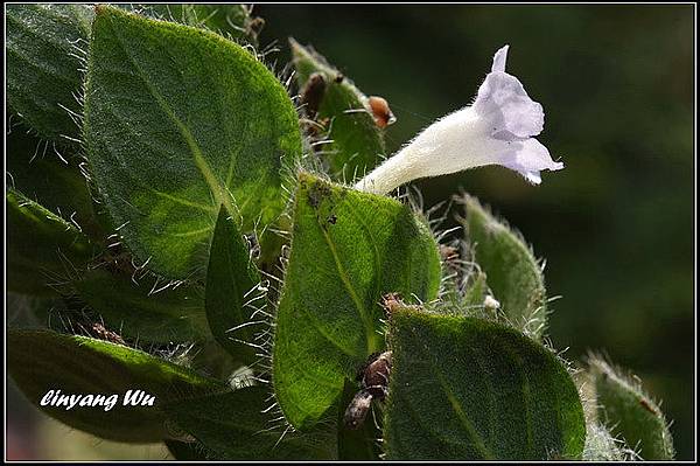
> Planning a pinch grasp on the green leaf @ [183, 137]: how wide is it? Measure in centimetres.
It's about 1.6 centimetres across.
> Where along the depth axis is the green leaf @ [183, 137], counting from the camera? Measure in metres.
Its depth is about 0.111 metres.
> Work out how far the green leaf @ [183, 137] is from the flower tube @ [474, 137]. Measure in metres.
~0.026 metres
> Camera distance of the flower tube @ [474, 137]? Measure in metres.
The camera is 0.123 metres from the flower tube @ [474, 137].
